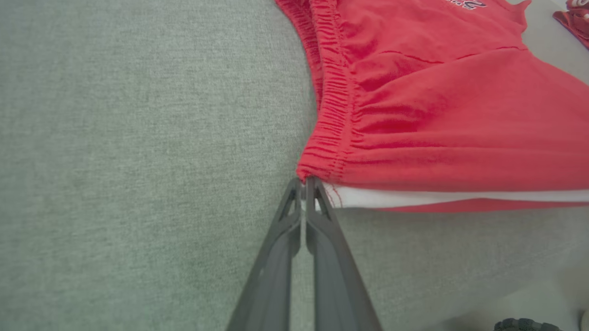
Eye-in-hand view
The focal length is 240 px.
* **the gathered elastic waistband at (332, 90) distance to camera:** 15 cm
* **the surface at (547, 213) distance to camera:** 17 cm
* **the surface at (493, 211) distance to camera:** 16 cm
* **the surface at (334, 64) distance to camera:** 17 cm
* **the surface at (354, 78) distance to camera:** 16 cm
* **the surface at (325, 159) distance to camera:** 13 cm
